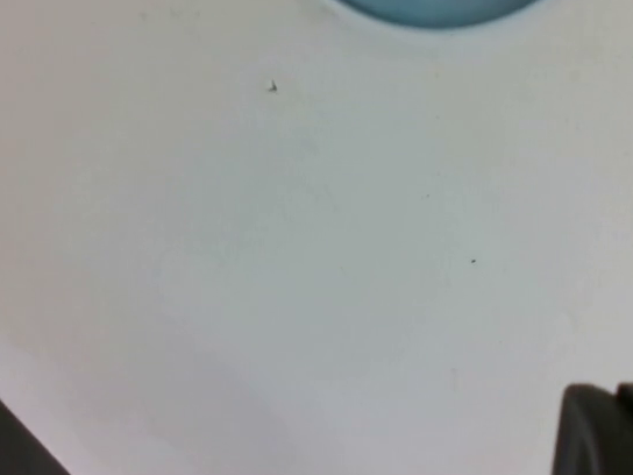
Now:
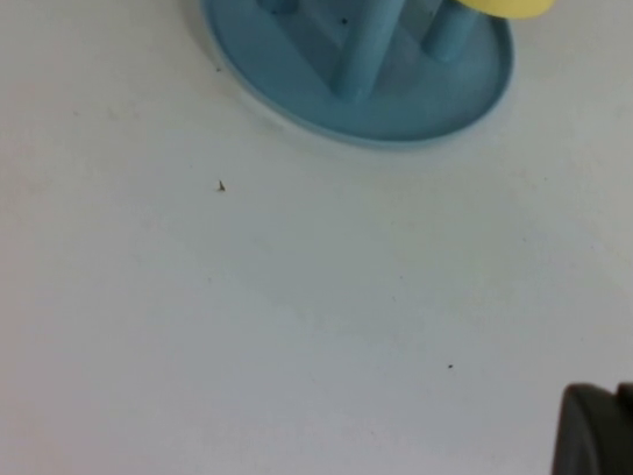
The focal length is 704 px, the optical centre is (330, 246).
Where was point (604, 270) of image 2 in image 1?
out of view
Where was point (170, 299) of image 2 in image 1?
[227, 199]
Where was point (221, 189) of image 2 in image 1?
[273, 89]
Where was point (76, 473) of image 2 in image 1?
[157, 341]
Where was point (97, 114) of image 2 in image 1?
[160, 14]
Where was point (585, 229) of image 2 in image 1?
out of view
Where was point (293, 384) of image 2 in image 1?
[331, 276]
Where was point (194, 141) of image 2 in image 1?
[250, 37]
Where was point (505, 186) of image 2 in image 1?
[570, 69]
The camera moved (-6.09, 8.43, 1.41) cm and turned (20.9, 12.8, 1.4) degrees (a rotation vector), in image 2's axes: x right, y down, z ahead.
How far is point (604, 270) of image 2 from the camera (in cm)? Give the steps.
Same point in image 1: out of view, so can't triangulate
Depth by eye ≈ 39.2 cm
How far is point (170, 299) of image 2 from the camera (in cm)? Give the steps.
Same point in image 1: (227, 199)
Lens distortion: small
With the camera's turn undone = (227, 199) rotated by (-20.9, -12.8, -1.4) degrees = (49, 474)
Shift in y = 474 − 299 = 175 px
Pixels from centre = 474 − 246 = 228 px
Depth = (focal length × move down − pixels from centre × move ahead) / shift = (704 × 8.43 − 228 × 1.41) / 175 = (5934.72 − 321.48) / 175 = 5613.24 / 175 = 32.1 cm
